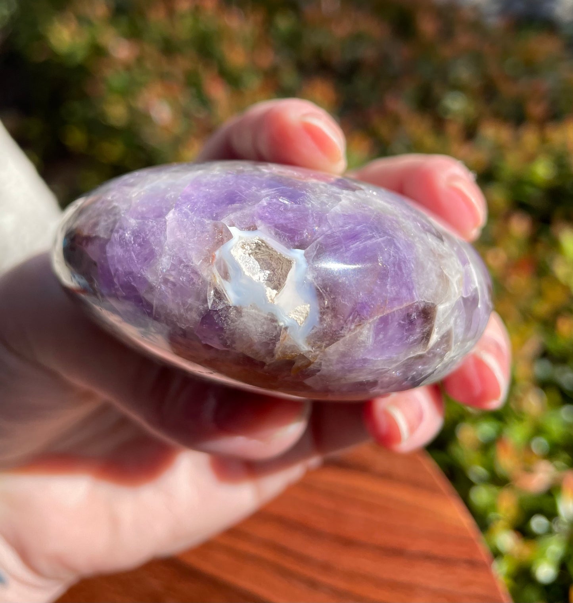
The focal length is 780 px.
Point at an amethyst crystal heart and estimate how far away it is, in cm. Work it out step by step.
Position in the image: (276, 278)
Edge pixels: (60, 239), (487, 317)
Size in pixels = sqrt((487 - 60)^2 + (317 - 239)^2) = 434 px
Actual size ≈ 7.8 cm
Depth = focal length * actual size / size in pixels = 780 * 7.8 / 434 = 14.0 cm
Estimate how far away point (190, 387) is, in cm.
16.9
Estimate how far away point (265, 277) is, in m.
0.14
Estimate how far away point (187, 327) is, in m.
0.14
